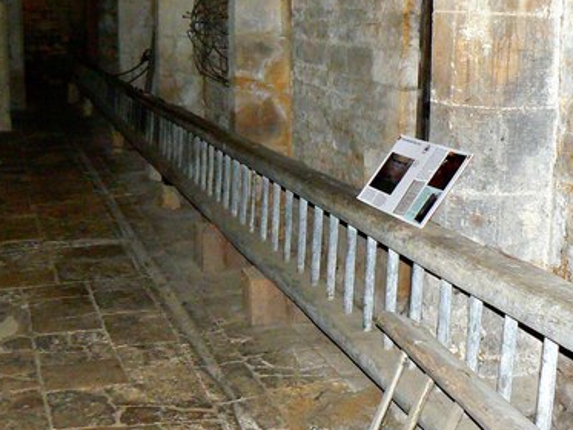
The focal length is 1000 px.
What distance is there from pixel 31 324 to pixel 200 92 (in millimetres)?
4899

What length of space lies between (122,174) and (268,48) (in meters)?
4.25

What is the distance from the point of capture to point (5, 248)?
831cm

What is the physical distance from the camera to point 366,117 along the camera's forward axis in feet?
21.6

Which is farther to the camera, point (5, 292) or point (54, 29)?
point (54, 29)

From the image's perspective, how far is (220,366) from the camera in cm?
558

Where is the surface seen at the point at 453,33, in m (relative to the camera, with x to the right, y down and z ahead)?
(0.71, -0.77, 4.25)

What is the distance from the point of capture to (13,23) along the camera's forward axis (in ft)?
58.2

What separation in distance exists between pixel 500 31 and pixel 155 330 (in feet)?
9.89

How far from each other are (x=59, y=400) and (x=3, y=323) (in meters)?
1.46

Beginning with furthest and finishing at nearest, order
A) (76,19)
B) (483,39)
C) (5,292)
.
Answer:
(76,19)
(5,292)
(483,39)

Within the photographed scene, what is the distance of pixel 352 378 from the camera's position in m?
5.43

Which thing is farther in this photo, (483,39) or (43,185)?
(43,185)

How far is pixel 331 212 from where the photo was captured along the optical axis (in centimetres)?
490

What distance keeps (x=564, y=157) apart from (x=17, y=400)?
2950mm

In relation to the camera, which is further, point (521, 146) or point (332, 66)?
point (332, 66)

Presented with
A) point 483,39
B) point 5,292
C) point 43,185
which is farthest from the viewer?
point 43,185

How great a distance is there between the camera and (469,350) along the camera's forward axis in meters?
3.72

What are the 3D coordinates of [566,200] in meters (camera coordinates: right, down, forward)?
(1.21, -0.06, 4.33)

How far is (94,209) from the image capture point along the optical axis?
9858mm

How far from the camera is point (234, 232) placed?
6515 millimetres

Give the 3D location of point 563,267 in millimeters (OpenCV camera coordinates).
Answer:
(1222, 234, 4408)

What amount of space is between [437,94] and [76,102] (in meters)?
16.5
